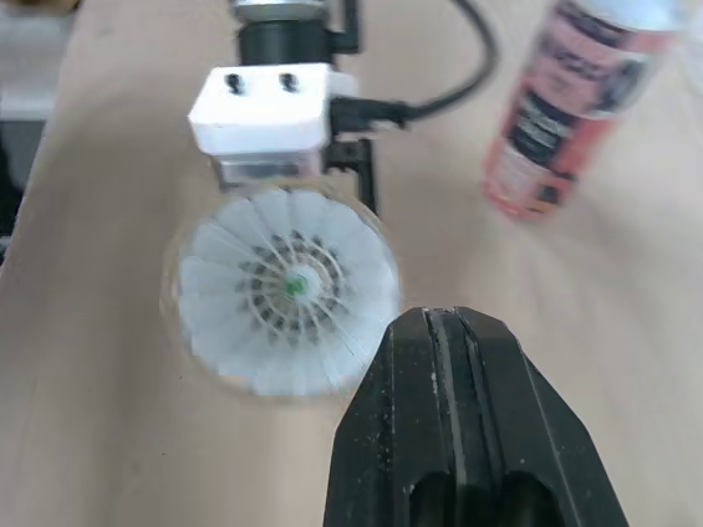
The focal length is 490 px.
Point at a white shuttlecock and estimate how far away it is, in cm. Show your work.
Location: (289, 288)
Edges: (177, 290), (400, 290)
Span in the image = 400 - 177 = 223 px
Real span ≈ 6.9 cm
Depth = focal length × real span / span in the image = 490 × 6.9 / 223 = 15.2 cm
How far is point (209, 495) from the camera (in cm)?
21.8
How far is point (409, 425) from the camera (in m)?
0.061
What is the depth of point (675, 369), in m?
0.294
